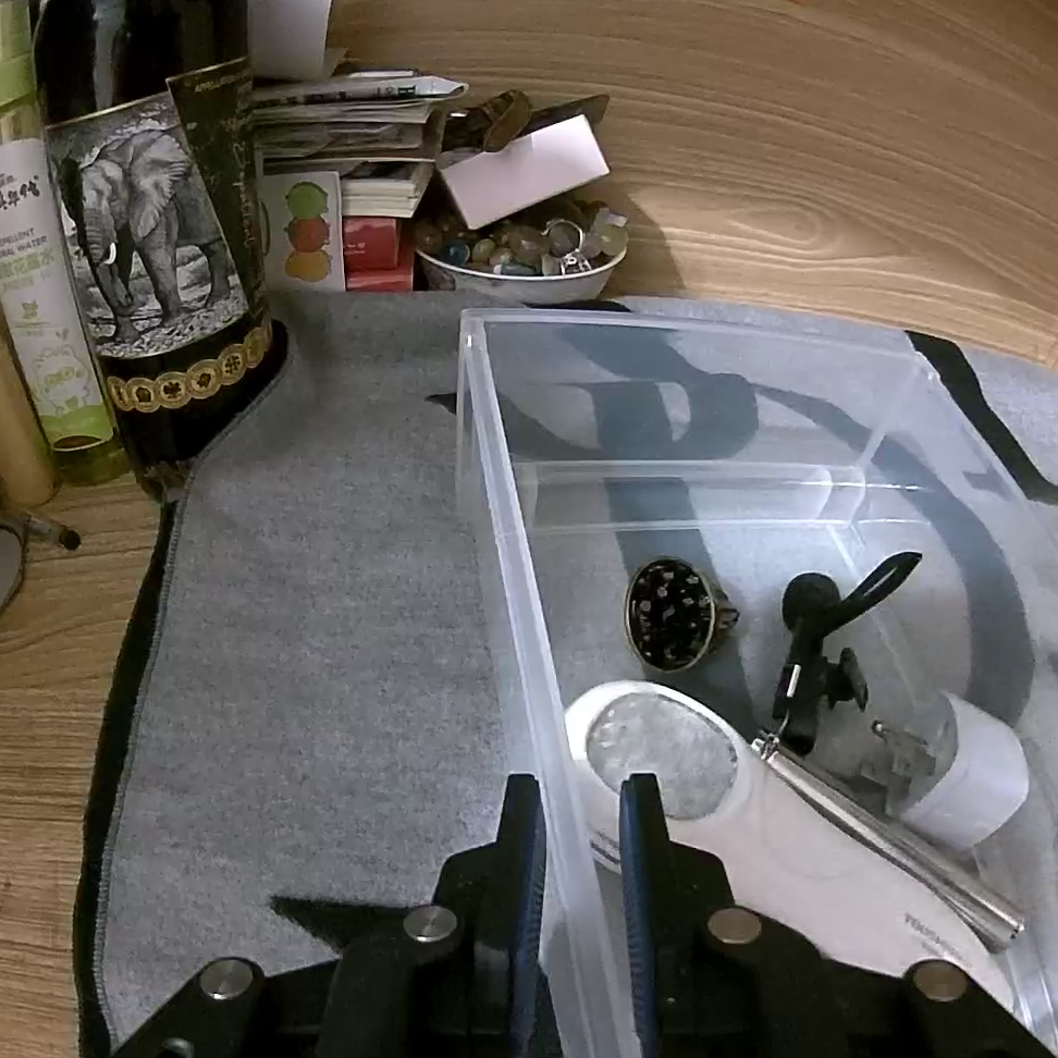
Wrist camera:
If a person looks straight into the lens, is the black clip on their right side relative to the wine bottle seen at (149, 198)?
no
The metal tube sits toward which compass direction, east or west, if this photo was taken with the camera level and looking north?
east
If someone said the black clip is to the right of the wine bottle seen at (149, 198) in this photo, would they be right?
yes
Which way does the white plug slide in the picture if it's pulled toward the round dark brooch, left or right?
left
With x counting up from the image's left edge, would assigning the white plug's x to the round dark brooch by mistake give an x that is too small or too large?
too large
